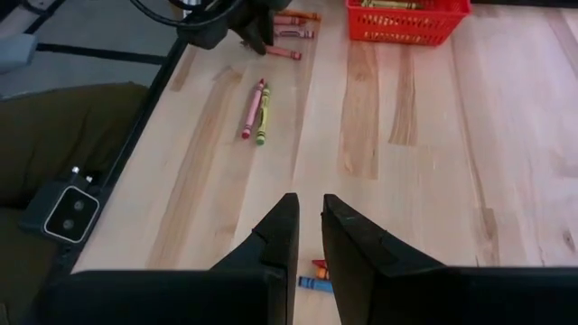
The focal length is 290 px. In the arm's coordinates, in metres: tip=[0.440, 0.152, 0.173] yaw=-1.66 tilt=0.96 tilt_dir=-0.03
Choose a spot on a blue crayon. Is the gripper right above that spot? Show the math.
Blue crayon: at (308, 283)
Where the gripper would land: (315, 293)
Error right in the picture ≈ -0.006 m
Error up in the picture ≈ 0.008 m
Picture right, in the arm's axes = (cos(yaw), sin(yaw)) = (cos(-1.66), sin(-1.66)) = (-0.089, -0.996)
Picture up, in the arm's axes = (-sin(yaw), cos(yaw)) = (0.996, -0.089)
Move = error right * picture right + error up * picture up = -0.006 * (-0.089, -0.996) + 0.008 * (0.996, -0.089) = (0.009, 0.005) m
New position = tip + move = (0.440, 0.152) + (0.009, 0.005) = (0.449, 0.157) m
Length of the move = sqrt(0.009^2 + 0.005^2) = 0.010 m
Lined up (within 0.02 m)? 0.010 < 0.02, so yes
